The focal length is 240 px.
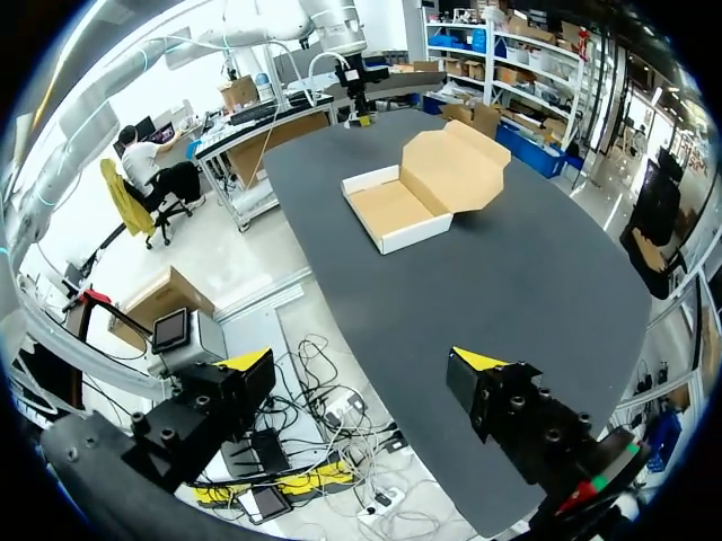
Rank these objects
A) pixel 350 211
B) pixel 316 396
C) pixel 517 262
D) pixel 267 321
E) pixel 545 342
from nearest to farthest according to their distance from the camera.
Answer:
1. pixel 545 342
2. pixel 517 262
3. pixel 350 211
4. pixel 316 396
5. pixel 267 321

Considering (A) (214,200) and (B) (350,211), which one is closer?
(B) (350,211)

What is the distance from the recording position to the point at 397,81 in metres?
1.683

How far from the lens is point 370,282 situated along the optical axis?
381 millimetres

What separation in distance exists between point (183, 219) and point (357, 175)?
2.350 metres

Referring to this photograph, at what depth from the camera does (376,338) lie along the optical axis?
0.327m

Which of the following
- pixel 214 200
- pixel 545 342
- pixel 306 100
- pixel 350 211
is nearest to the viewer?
pixel 545 342

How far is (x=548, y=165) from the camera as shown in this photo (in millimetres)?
1616

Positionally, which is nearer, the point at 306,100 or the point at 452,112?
the point at 306,100

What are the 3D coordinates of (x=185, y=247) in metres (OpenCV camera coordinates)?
(-1.566, -0.209, 1.666)

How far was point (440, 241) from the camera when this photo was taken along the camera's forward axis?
41.6 centimetres

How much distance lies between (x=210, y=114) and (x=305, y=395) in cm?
265.7

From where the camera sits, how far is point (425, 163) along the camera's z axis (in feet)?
1.534

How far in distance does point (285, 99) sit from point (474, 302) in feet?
4.978

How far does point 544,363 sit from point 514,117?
2898mm

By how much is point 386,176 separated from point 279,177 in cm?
31.3

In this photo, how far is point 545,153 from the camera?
1585 millimetres

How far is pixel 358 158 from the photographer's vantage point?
0.623m

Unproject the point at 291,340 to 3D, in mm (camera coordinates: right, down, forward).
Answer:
(-349, 340, 1089)

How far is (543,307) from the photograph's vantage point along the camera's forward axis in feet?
1.029

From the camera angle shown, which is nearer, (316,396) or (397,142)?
(397,142)

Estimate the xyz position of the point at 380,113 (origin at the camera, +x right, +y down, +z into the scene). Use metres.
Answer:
(0.075, -0.682, 0.866)

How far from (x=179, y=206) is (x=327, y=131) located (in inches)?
88.52
